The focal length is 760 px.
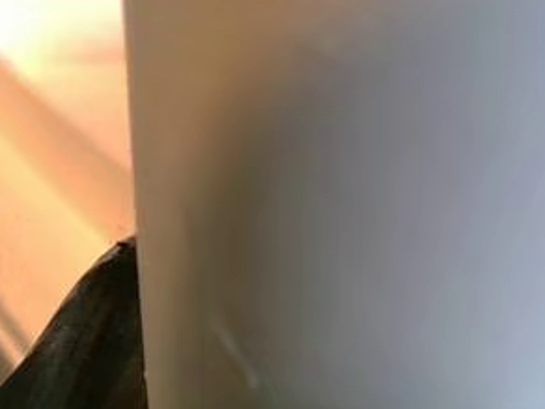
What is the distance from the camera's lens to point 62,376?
0.211ft

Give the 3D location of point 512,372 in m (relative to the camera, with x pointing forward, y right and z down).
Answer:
(0.052, 0.016, 0.011)

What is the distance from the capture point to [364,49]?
50mm

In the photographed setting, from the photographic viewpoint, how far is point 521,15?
0.048 meters

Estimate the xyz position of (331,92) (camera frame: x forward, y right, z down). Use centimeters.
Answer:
(5.2, 0.4, -0.8)

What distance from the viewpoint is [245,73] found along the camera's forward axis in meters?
0.054

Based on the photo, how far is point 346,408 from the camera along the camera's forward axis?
0.053 m

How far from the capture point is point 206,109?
0.056 meters

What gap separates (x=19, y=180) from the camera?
212 millimetres

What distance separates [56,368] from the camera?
0.065 meters

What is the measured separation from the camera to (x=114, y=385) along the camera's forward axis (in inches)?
2.50

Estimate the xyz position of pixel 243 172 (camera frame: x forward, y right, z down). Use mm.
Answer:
(56, -2, -2)
